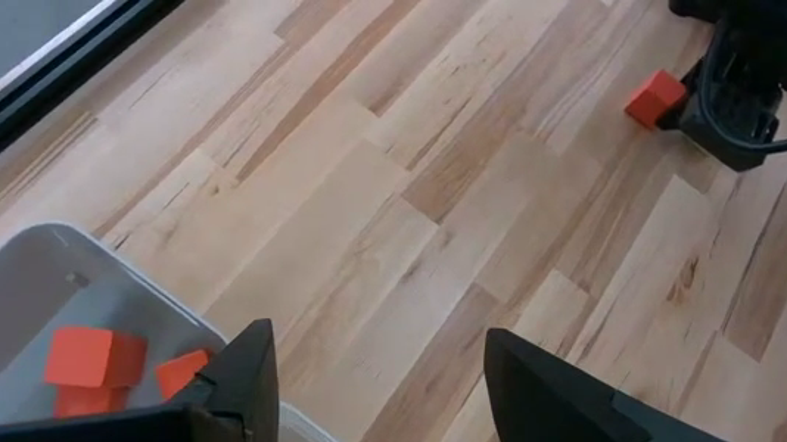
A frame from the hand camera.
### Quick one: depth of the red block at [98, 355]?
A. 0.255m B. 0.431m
A. 0.255m

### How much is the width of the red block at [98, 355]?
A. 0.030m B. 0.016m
A. 0.030m

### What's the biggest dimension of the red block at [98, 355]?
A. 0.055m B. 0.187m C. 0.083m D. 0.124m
A. 0.055m

